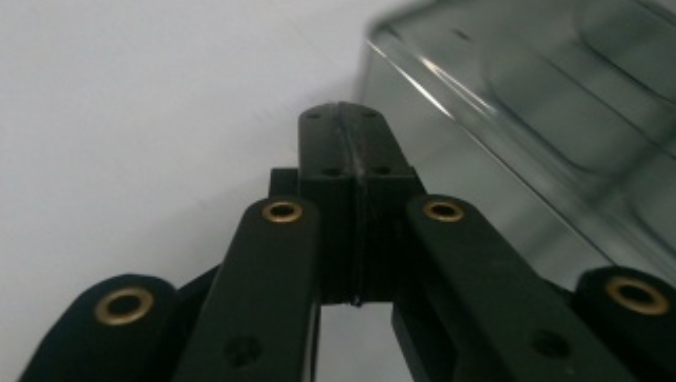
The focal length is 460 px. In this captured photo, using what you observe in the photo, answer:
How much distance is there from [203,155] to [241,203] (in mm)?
22

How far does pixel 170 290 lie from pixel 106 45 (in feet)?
0.442

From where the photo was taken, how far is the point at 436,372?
7.5cm

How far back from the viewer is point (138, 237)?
4.95 inches

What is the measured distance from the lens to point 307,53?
0.175 meters

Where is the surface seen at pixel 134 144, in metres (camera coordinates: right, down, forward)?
(-0.065, -0.015, 0.142)

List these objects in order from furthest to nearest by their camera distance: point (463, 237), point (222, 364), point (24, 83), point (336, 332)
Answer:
point (24, 83) > point (336, 332) > point (463, 237) > point (222, 364)

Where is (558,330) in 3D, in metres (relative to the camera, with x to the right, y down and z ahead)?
(0.027, 0.017, 0.057)

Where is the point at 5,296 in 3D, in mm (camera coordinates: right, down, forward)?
(-84, 27, 112)

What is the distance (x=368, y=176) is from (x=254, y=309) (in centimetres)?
3.9

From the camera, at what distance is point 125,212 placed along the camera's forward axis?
129 mm

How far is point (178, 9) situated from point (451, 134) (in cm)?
11.8

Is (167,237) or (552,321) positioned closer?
(552,321)

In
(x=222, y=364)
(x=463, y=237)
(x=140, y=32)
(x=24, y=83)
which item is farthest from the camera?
(x=140, y=32)

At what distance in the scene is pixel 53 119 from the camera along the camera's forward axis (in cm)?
14.2

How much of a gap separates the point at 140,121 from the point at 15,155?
3.8 centimetres

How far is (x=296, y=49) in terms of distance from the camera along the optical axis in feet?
0.576

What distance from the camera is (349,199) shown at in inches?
3.48

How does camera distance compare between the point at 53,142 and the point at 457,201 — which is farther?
the point at 53,142

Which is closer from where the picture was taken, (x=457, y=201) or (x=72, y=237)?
(x=457, y=201)

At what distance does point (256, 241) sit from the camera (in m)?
0.072

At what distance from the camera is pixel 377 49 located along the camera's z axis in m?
0.182
